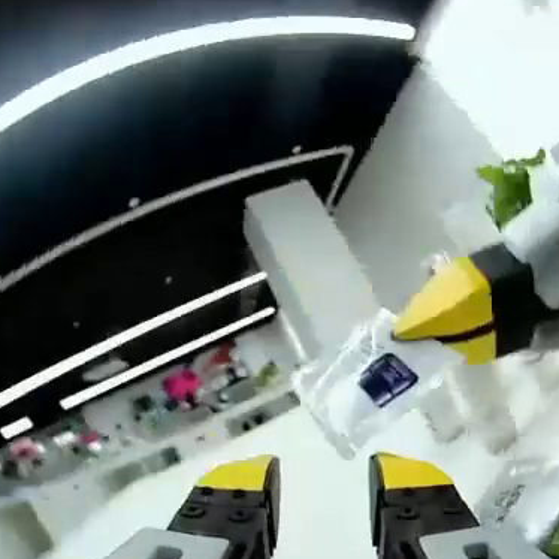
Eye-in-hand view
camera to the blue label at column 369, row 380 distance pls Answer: 13.2 cm.
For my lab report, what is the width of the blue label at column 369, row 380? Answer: 2.1 cm.
